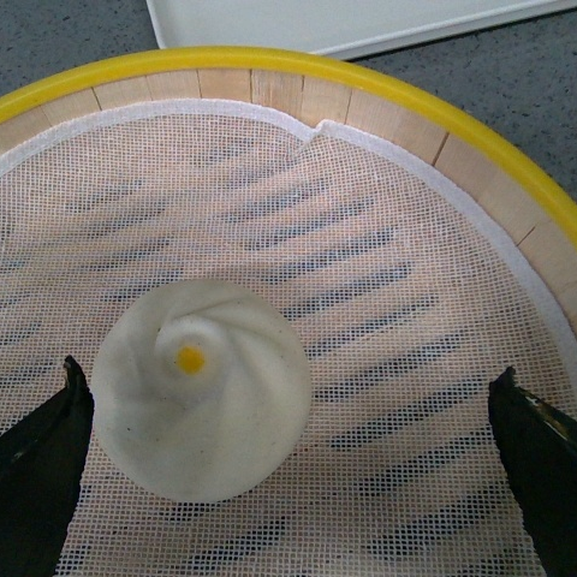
Operator: left/right distance from the fingertips to the yellow-rimmed wooden steamer basket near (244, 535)
Robot: Left: 0.8 centimetres
Operator: In this wrist-cam shot, is the cream-white bun right of the fingers? True or false?
Robot: False
